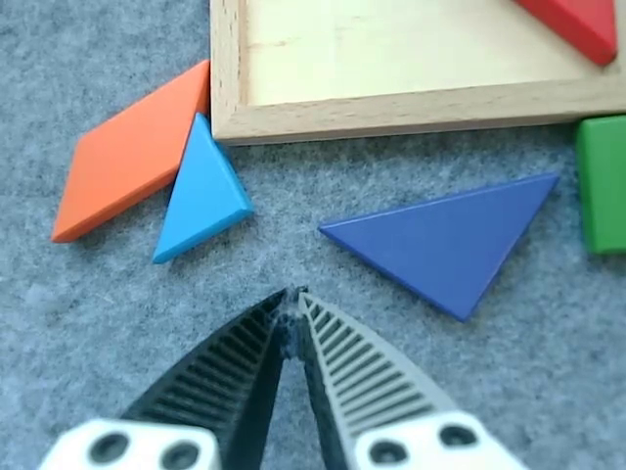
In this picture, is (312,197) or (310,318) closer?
(310,318)

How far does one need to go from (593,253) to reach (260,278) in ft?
0.310

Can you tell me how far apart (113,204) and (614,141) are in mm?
142

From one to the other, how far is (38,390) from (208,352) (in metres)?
0.087

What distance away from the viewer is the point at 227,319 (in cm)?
13.8

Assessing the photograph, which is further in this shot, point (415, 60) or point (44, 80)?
point (44, 80)

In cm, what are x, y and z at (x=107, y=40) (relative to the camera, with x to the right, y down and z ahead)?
(-6.9, -6.6, 15.0)

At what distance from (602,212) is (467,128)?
41 millimetres

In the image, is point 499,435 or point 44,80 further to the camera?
point 44,80

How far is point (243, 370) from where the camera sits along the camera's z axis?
9.5cm

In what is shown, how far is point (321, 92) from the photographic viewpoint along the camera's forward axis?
0.440 feet

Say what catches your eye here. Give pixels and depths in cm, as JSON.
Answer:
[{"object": "dark blue wooden triangle", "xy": [445, 241], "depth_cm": 11.9}]

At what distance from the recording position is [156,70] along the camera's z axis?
0.146 m

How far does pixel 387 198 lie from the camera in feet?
0.432

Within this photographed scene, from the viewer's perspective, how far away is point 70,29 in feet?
0.501

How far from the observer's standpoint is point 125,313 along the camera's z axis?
144 mm

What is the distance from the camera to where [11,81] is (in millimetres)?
156

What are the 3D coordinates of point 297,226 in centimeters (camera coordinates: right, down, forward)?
(-0.4, -0.3, 13.6)
